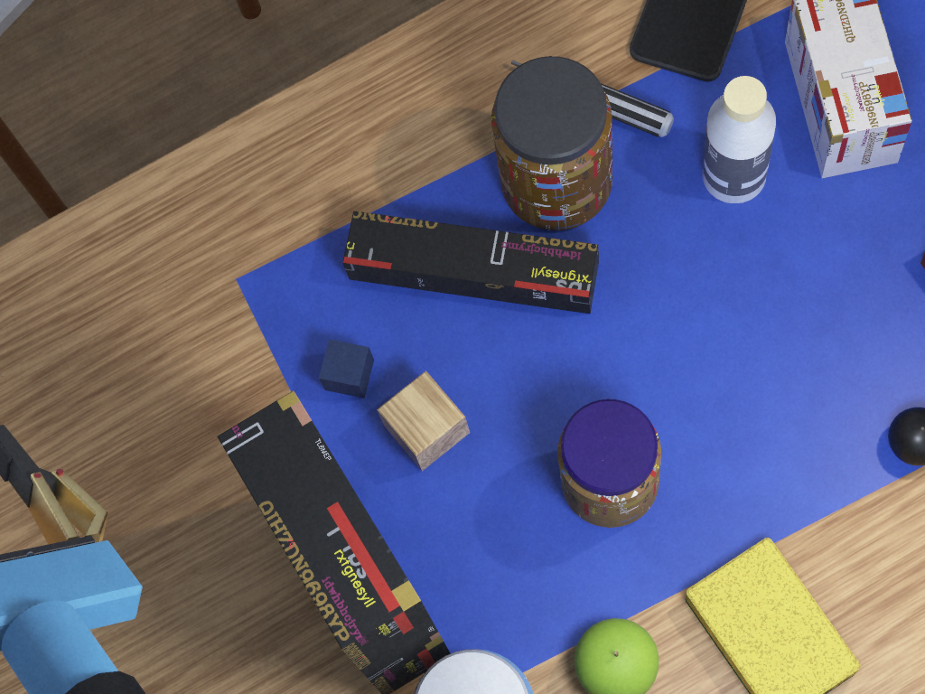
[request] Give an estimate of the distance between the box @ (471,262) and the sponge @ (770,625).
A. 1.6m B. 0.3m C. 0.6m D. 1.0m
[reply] B. 0.3m
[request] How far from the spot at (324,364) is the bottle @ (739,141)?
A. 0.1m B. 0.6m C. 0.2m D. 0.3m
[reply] D. 0.3m
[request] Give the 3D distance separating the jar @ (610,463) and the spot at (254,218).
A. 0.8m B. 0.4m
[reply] B. 0.4m
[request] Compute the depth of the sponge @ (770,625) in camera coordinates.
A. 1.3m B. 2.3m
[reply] A. 1.3m
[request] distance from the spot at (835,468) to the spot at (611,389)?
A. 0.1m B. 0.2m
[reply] B. 0.2m
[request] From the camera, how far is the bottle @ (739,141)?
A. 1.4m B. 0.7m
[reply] A. 1.4m
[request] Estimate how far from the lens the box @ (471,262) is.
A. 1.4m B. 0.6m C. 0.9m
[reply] A. 1.4m
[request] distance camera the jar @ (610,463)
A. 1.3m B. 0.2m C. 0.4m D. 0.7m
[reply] A. 1.3m
